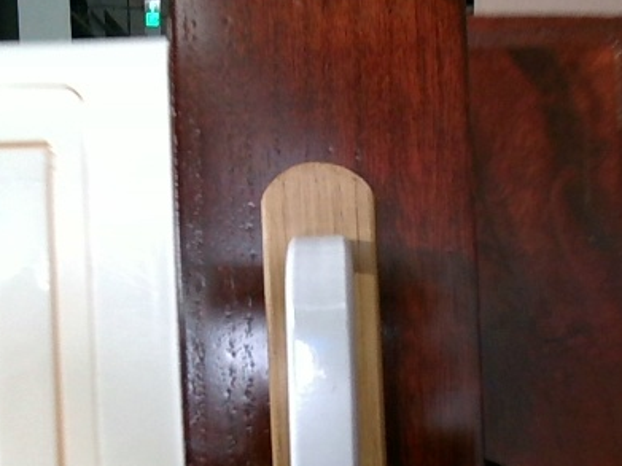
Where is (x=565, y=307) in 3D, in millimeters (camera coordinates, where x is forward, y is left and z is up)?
(197, -85, -25)

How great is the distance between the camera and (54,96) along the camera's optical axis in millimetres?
216

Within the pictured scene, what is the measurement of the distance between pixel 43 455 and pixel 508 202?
0.578 ft

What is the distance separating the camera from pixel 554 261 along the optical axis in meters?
0.20

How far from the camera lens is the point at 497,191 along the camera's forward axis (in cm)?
20.2

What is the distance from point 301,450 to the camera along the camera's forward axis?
0.12 meters

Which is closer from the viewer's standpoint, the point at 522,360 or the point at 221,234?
the point at 221,234

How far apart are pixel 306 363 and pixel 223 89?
80 millimetres

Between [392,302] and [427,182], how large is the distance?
3.3 cm

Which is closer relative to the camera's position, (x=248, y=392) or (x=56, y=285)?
(x=248, y=392)

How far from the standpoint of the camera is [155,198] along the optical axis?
212 millimetres

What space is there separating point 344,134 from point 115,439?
0.418 feet

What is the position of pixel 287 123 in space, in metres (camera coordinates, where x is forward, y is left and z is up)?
(0.168, 0.006, 0.029)

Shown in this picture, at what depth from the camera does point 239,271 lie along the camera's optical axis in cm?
16.7

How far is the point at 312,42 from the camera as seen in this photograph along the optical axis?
170 millimetres

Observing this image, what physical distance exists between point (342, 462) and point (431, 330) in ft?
0.16

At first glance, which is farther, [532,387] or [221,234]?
[532,387]

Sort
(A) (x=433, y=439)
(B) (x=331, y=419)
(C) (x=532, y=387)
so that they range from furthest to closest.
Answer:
(C) (x=532, y=387) → (A) (x=433, y=439) → (B) (x=331, y=419)

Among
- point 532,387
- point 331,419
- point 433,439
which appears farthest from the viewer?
point 532,387

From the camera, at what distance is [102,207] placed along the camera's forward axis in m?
0.21

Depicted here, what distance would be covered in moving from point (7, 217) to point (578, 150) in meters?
0.19

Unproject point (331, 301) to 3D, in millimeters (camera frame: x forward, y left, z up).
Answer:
(133, -5, -15)

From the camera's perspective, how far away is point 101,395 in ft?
0.68
